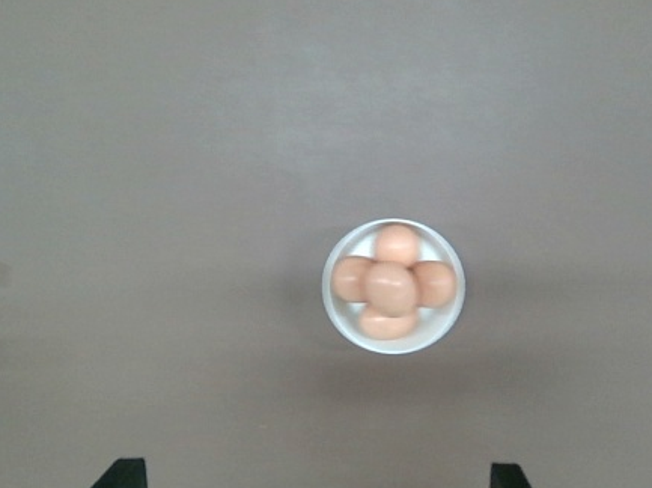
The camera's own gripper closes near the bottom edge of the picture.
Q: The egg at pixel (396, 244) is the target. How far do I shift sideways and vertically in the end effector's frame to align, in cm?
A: Right 4.3 cm, then up 3.6 cm.
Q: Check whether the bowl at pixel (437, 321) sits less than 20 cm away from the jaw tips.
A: No.
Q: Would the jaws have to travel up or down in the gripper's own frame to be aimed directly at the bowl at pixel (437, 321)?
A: Down.
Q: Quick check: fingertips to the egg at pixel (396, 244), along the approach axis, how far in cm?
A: 33.8 cm.
